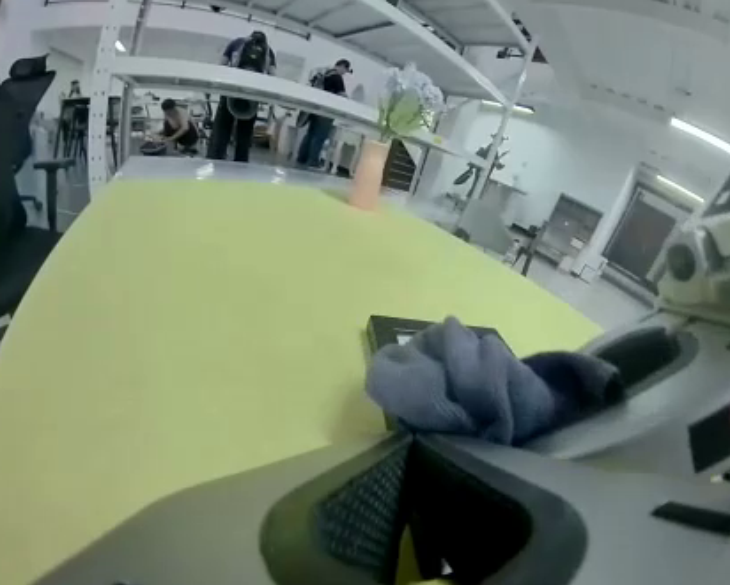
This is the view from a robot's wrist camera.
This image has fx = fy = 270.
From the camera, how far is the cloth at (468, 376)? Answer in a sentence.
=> I'd say 0.087 meters.
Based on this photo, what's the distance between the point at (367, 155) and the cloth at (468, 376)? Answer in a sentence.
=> That's roughly 0.494 meters.
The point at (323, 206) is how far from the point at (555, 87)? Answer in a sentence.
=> That's roughly 5.056 meters.
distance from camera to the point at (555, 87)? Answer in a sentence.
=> It's 3.017 meters away.
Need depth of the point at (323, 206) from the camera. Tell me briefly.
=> Around 0.472 meters.
